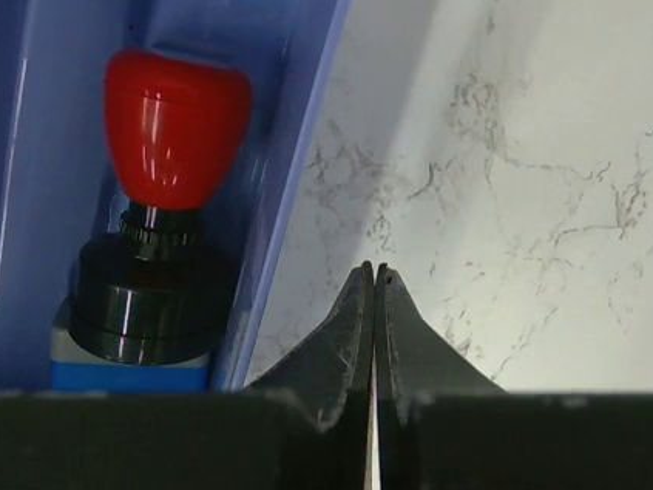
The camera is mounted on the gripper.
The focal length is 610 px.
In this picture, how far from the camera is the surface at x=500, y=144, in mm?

188

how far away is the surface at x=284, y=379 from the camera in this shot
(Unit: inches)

3

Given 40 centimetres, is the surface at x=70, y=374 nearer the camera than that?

Yes

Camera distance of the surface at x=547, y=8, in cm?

17

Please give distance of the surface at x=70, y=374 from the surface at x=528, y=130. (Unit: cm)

15

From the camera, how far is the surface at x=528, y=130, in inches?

7

